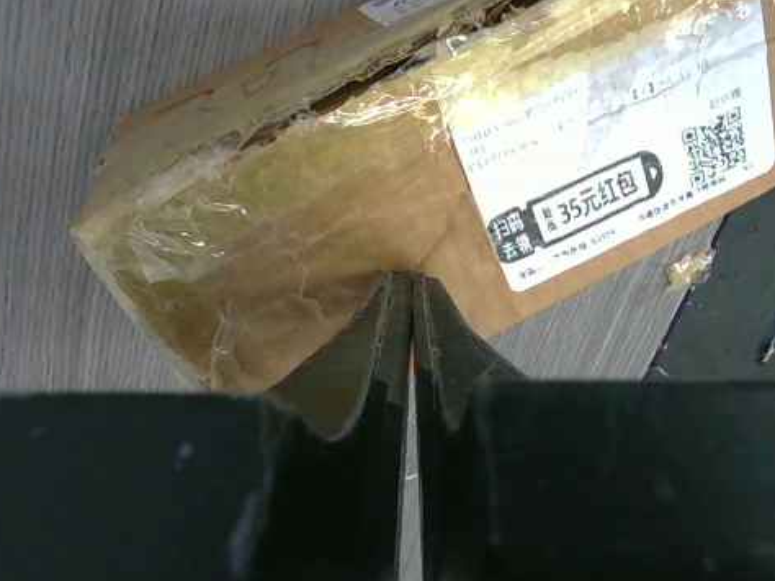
What distance is the white printed shipping label at (617,162) from the robot's fingertips?
a) 2.5 centimetres
b) 5.6 centimetres
c) 3.7 centimetres
d) 8.6 centimetres
Answer: b
